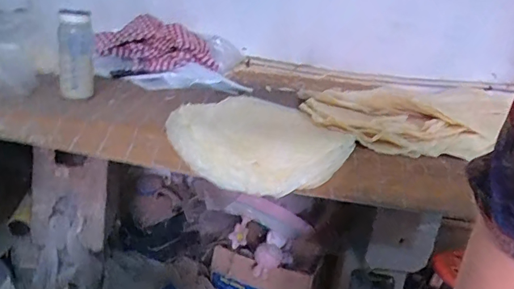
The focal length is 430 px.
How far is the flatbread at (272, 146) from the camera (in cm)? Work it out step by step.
Endpoints: (167, 117), (340, 166)
Real span ≈ 40.6 cm
Span in the image = √((340 − 167)² + (166 − 117)²) = 180 px
Depth = focal length × real span ÷ span in the image = 430 × 40.6 ÷ 180 = 97.0 cm
